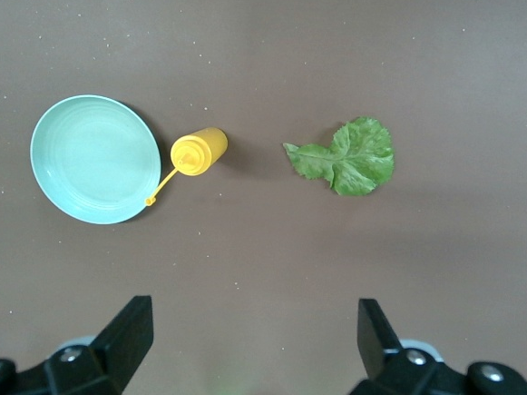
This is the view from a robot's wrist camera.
Tell me the width of the mint-green plate near (92, 159) in the real world. Tell me briefly. Probably around 19.4 cm.
Of the yellow squeeze bottle near (198, 152) and the ruffled green lettuce leaf near (344, 157), which lies nearer to the camera? Tell me briefly. Closer: the yellow squeeze bottle
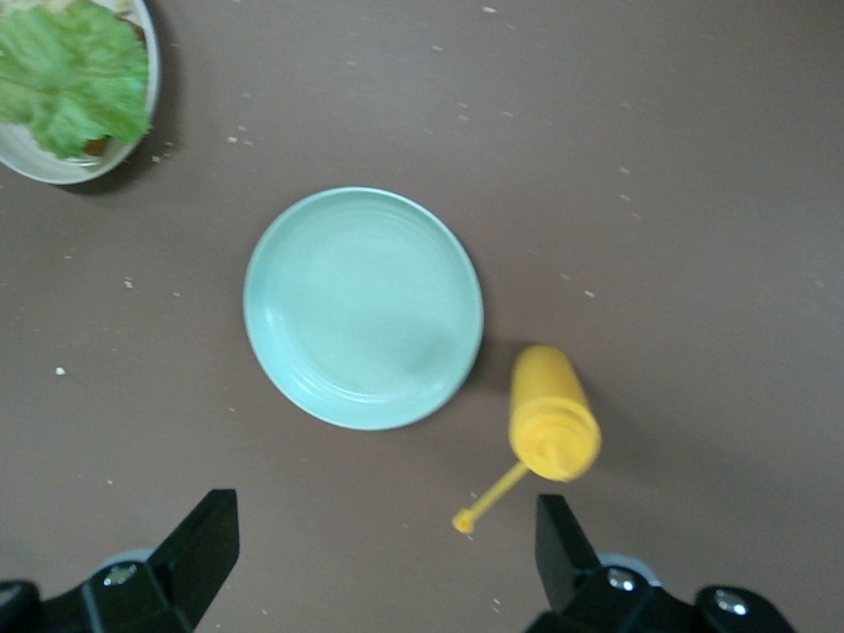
Tell me the width of the mint plate near (363, 306) in the real world. Tell me briefly. Probably around 20.1 cm.
Of the bottle near (554, 412) and the leaf near (73, 73), which lies nearer to the camera? Tell me briefly. Closer: the bottle
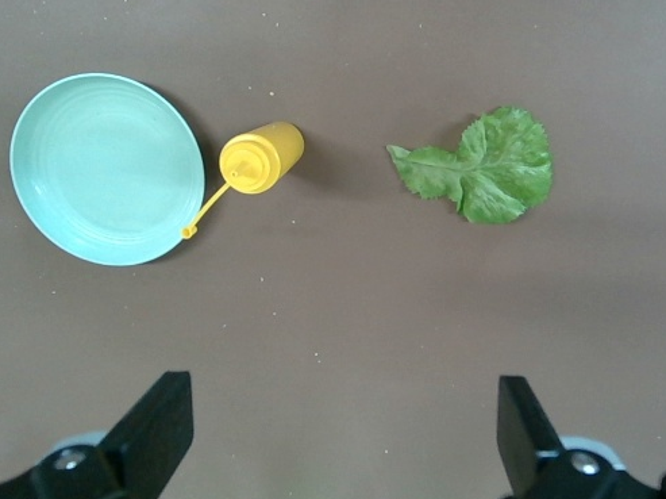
Of the bottle near (258, 161) and the mint plate near (106, 169), which lies nearer to the camera? Tell me briefly. Closer: the bottle
